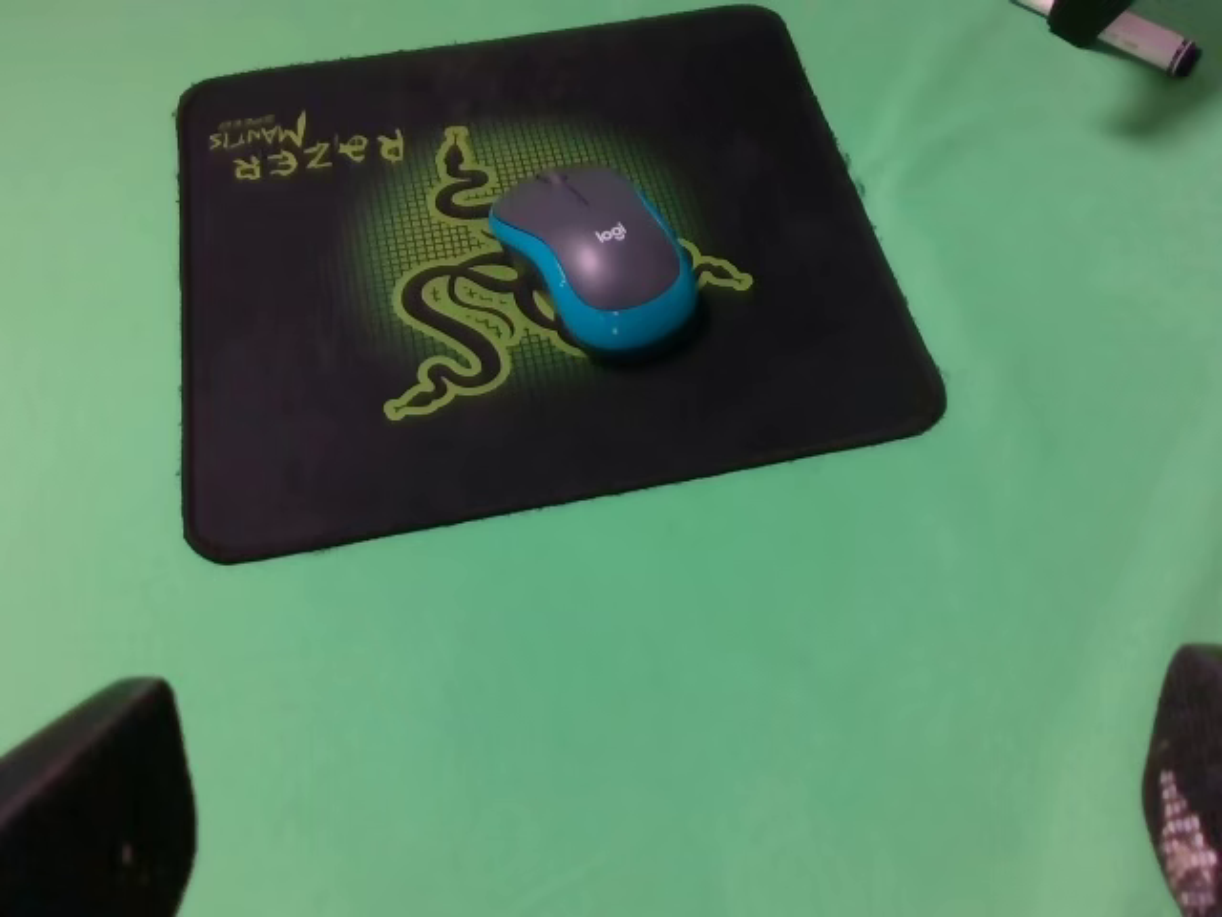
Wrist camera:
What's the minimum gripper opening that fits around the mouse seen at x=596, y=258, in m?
0.051 metres
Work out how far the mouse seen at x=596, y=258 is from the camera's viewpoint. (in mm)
416 millimetres
